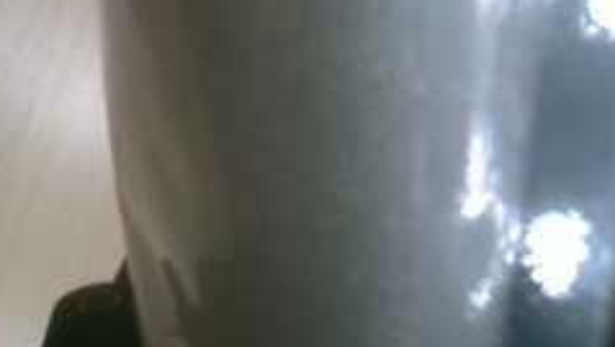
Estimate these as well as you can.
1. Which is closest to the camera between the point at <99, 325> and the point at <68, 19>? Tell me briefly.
Looks like the point at <99, 325>.
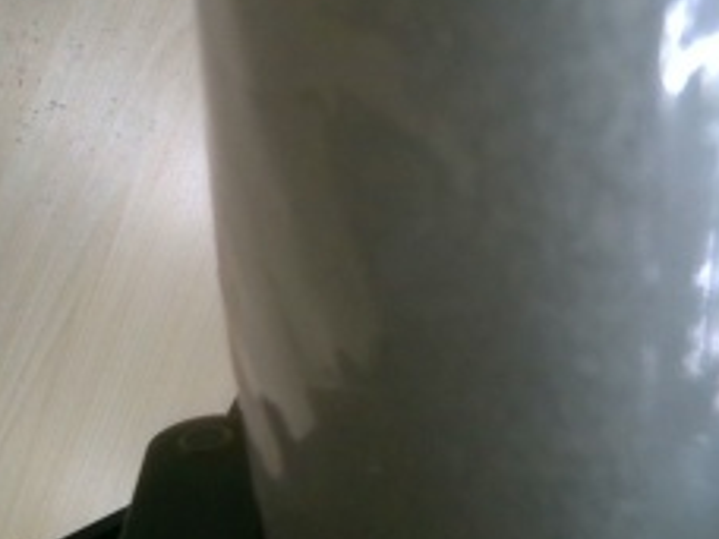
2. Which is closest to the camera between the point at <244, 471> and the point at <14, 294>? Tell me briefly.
Looks like the point at <244, 471>.
